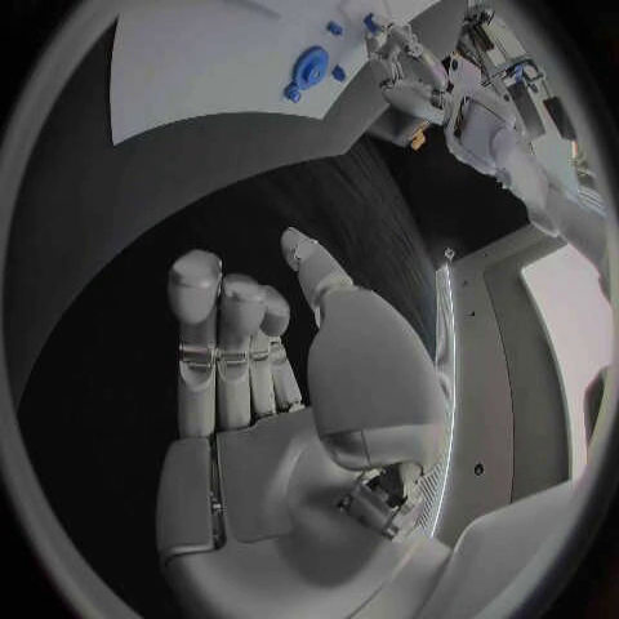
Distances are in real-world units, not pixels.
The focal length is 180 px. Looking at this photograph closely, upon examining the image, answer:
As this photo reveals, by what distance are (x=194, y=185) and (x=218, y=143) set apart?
0.212 ft

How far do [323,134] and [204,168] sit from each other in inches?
13.31

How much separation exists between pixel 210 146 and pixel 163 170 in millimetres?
69

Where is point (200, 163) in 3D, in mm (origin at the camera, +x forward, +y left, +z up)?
(185, 144, 162)

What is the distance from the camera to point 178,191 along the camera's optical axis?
0.191 metres

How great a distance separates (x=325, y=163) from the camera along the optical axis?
123.5 cm

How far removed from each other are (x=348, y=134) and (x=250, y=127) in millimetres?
459

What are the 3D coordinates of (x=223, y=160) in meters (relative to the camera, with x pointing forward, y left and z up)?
(0.219, 0.126, 0.185)

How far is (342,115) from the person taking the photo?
340 millimetres

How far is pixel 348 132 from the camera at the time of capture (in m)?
0.464

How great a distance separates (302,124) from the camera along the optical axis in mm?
281

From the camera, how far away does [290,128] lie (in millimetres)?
270

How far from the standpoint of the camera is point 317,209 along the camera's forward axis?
1.050m

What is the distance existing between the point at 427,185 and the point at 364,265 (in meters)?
2.177

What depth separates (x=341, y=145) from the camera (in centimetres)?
53.4

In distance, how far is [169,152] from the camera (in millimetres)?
131

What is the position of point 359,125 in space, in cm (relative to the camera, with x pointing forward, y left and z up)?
(46.3, -19.1, 50.9)
